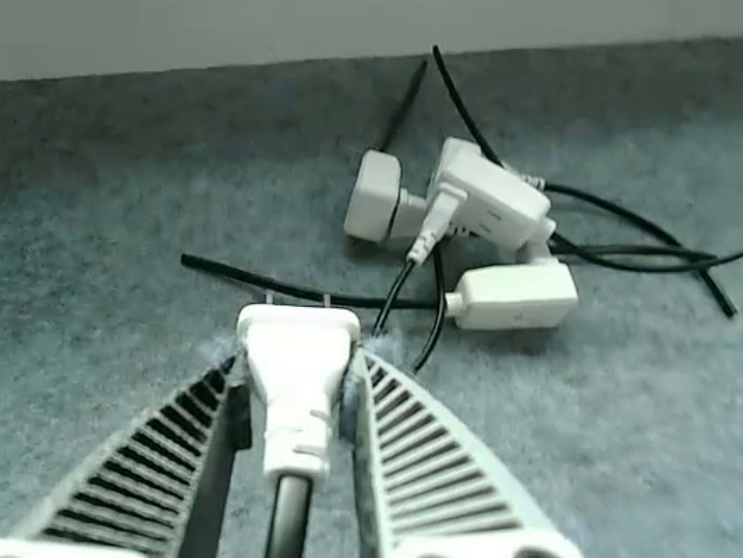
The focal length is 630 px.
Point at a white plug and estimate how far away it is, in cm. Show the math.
Pixel: (502, 296)
Edges: (448, 304), (575, 291)
Apparent span = √((575 - 448)² + (304 - 291)²) = 128 px
Actual span ≈ 5.4 cm
Depth = focal length × actual span / apparent span = 630 × 5.4 / 128 = 26.6 cm
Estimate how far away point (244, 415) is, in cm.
12.5
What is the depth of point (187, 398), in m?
0.112
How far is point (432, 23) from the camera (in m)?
0.432
